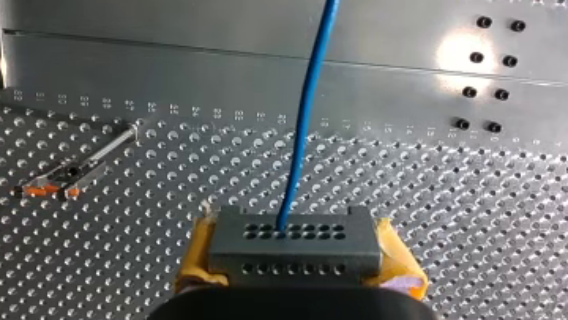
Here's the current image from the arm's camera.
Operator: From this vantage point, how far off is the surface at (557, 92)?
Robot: 43.3 cm
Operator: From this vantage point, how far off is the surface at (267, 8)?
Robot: 41.2 cm
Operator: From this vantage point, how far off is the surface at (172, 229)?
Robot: 47.2 cm
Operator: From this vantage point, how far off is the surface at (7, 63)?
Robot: 42.6 cm
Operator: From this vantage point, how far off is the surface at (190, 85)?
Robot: 43.2 cm
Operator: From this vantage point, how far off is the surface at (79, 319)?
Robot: 50.1 cm
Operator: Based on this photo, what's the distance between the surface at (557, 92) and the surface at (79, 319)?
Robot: 52.2 cm
